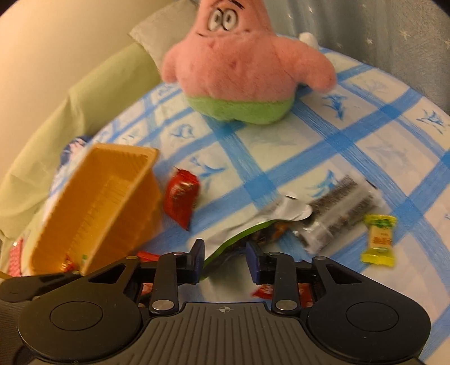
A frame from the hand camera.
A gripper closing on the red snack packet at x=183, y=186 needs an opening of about 3.4 cm.
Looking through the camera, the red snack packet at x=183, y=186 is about 21.6 cm away.
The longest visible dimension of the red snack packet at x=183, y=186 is 5.4 cm.
